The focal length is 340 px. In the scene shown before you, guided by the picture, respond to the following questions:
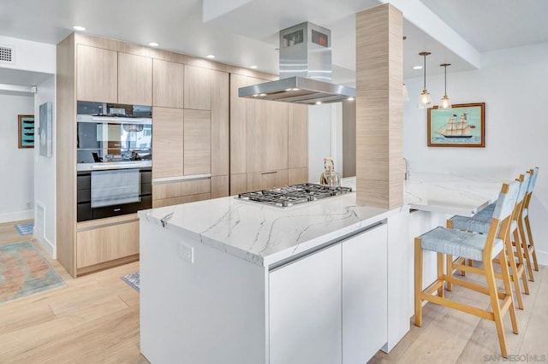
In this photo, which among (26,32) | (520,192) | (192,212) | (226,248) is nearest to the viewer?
(226,248)

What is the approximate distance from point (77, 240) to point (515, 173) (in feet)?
15.9

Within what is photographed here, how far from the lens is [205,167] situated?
14.0 ft

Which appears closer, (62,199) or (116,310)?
(116,310)

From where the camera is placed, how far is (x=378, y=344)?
2.04 m

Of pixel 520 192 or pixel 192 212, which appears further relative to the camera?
pixel 520 192

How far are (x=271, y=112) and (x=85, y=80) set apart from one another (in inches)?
98.6

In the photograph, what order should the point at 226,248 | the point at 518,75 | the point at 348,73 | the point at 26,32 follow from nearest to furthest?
1. the point at 226,248
2. the point at 26,32
3. the point at 518,75
4. the point at 348,73

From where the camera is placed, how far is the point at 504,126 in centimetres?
404

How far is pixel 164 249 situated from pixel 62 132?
2.52m

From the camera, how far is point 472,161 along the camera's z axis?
171 inches

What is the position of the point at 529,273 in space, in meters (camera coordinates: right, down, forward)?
(2.41, 0.87, 3.24)

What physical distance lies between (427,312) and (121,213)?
3.08 meters

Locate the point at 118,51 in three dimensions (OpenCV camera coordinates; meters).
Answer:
(-1.58, -1.33, 3.50)

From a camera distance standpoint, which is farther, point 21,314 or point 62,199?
point 62,199

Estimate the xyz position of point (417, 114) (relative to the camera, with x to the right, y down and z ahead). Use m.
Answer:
(2.01, -0.96, 4.82)

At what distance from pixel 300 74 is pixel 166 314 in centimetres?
188

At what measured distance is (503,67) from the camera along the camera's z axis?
400 cm

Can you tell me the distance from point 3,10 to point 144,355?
9.55ft

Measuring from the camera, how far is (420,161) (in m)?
4.81

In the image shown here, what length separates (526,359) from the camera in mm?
2088

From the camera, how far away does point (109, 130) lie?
3492 mm

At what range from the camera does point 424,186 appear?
128 inches
